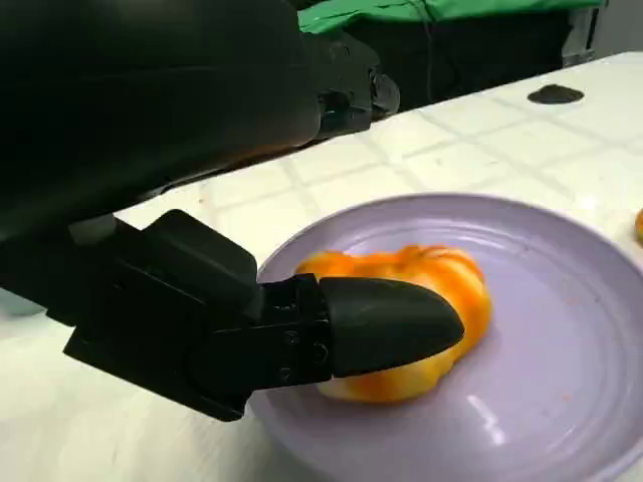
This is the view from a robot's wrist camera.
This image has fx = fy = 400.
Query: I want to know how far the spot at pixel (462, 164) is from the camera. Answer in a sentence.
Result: The distance from the camera to the spot at pixel (462, 164) is 375 mm.
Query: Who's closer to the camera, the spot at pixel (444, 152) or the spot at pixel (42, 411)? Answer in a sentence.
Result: In the depth comparison of the spot at pixel (444, 152) and the spot at pixel (42, 411), the closer one is the spot at pixel (42, 411).
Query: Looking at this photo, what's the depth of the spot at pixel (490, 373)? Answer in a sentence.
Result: The estimated depth of the spot at pixel (490, 373) from the camera is 184 mm.
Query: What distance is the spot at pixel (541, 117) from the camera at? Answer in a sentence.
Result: The spot at pixel (541, 117) is at a depth of 433 mm.
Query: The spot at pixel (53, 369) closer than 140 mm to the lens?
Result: Nope.
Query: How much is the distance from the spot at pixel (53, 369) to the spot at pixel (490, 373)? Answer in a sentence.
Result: The spot at pixel (53, 369) and the spot at pixel (490, 373) sit about 258 mm from each other.
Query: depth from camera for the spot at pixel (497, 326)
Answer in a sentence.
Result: The spot at pixel (497, 326) has a depth from the camera of 204 mm.
